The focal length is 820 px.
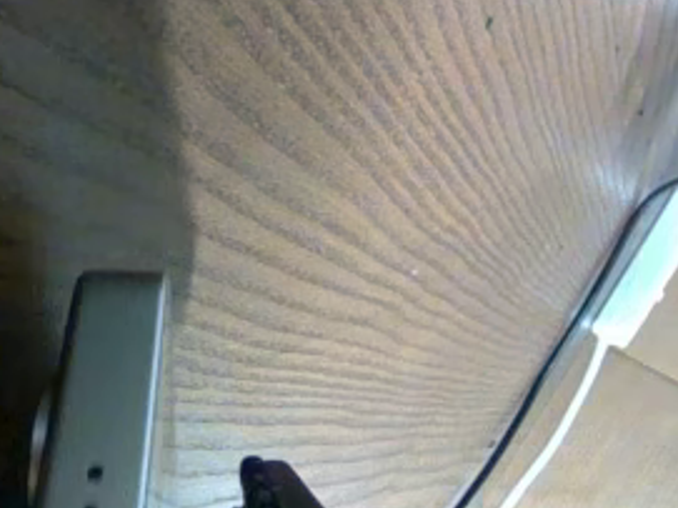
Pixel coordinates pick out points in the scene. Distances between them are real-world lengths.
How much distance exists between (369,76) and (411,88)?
0.019 meters

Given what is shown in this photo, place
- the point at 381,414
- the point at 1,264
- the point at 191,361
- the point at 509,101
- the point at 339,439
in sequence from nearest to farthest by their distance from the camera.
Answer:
the point at 1,264, the point at 191,361, the point at 509,101, the point at 339,439, the point at 381,414

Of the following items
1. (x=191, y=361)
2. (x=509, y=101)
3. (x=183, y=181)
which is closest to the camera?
(x=183, y=181)

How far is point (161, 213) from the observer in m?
0.091

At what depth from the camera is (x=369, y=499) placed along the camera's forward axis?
0.954 ft

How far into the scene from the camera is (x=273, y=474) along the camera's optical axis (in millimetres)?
90

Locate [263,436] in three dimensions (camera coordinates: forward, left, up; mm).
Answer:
(161, 15, -36)

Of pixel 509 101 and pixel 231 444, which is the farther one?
pixel 509 101

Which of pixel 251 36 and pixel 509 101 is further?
pixel 509 101

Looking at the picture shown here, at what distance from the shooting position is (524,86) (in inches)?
7.58

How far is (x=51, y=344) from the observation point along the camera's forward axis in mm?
85

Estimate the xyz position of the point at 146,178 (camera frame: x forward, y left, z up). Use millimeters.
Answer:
(85, 21, 8)

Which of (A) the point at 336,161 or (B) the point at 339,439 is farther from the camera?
(B) the point at 339,439

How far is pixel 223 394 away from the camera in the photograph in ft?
0.437

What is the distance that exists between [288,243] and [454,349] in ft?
0.532

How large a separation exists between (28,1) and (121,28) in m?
0.012

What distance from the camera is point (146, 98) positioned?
7.9 centimetres

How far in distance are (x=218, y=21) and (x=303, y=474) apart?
140mm

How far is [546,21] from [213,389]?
10.8 cm

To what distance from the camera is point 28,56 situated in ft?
0.204

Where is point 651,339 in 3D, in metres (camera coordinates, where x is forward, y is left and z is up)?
(1.032, -0.350, -0.096)

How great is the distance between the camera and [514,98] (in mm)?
191

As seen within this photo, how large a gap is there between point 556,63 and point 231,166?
0.429 ft
